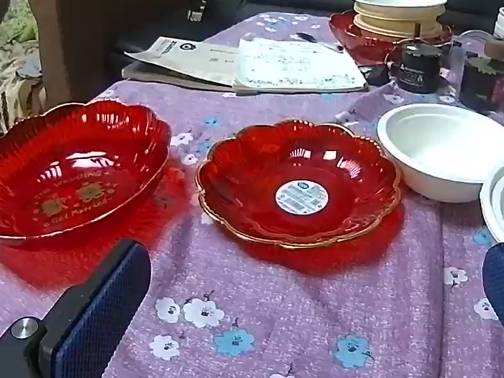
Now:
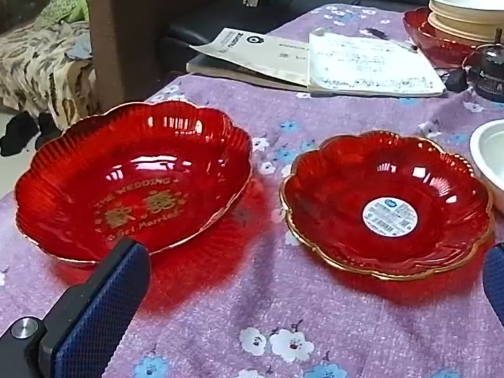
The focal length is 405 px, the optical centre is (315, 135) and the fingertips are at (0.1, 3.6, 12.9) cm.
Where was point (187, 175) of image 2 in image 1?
[117, 168]
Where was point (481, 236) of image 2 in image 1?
[386, 208]
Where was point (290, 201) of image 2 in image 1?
[204, 183]
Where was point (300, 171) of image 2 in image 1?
[216, 157]
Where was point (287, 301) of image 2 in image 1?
[201, 273]
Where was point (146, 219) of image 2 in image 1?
[78, 207]
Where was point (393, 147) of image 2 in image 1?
[307, 134]
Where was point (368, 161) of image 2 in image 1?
[283, 148]
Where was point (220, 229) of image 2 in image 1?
[142, 211]
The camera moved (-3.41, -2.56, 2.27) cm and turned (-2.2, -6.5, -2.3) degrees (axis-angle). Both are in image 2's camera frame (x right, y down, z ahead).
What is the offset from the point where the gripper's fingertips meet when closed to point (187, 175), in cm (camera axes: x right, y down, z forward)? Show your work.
Same point in image 1: (117, 168)
Lens distortion: significant, but it mostly cancels in the depth
Without the rotation = (117, 168) rotated by (2.2, 6.5, 2.3) degrees = (171, 145)
Parallax in y = 145 − 175 = -30 px
Pixels from centre = 145 − 135 = 10 px
Depth = (focal length × move down − pixels from centre × move ahead) ÷ parallax = (405 × (-2.56) − 10 × 2.27) ÷ (-30) = (-1036.8 − 22.7) ÷ (-30) = -1059.5 ÷ (-30) = 35.3 cm
Right of the camera ≈ -11.5 cm
Down from the camera ≈ 3.6 cm
From the fingertips = (right, down, depth) − fingertips = (-11.5, 3.6, 35.3) − (0.1, 3.6, 12.9) = (-11.6, 0.0, 22.4) cm
Between the fingers? no
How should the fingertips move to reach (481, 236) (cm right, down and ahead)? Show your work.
Same point in image 1: (386, 208)
Lens distortion: too large to triangulate
Depth ≈ 25.7 cm
Right of the camera ≈ 11.5 cm
Down from the camera ≈ 6.9 cm
From the fingertips = (right, down, depth) − fingertips = (11.5, 6.9, 25.7) − (0.1, 3.6, 12.9) = (11.4, 3.3, 12.8) cm
Between the fingers? no
